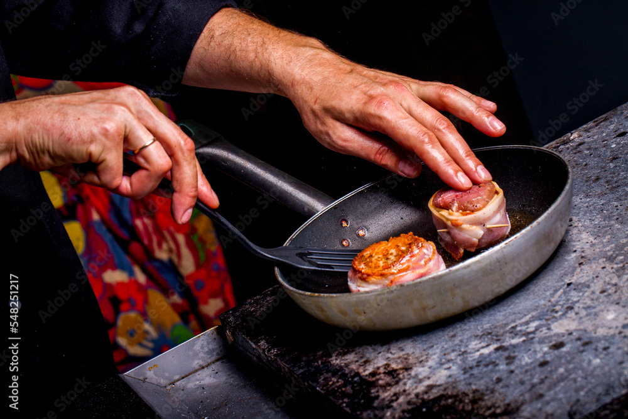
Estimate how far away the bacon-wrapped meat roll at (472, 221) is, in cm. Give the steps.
Opposite edges: (433, 223), (505, 201)
Actual size ≈ 6.1 cm
Size in pixels = sqrt((505 - 433)^2 + (223 - 201)^2) = 75 px
Focal length ≈ 1600 px
Depth = focal length * actual size / size in pixels = 1600 * 6.1 / 75 = 130.1 cm
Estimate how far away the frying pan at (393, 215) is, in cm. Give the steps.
Opposite edges: (195, 151), (572, 178)
Actual size ≈ 31.4 cm
Size in pixels = sqrt((572 - 195)^2 + (178 - 151)^2) = 378 px
Depth = focal length * actual size / size in pixels = 1600 * 31.4 / 378 = 132.9 cm
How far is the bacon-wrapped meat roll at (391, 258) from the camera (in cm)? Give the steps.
Opposite edges: (347, 277), (436, 247)
Actual size ≈ 7.3 cm
Size in pixels = sqrt((436 - 347)^2 + (277 - 247)^2) = 94 px
Depth = focal length * actual size / size in pixels = 1600 * 7.3 / 94 = 124.3 cm
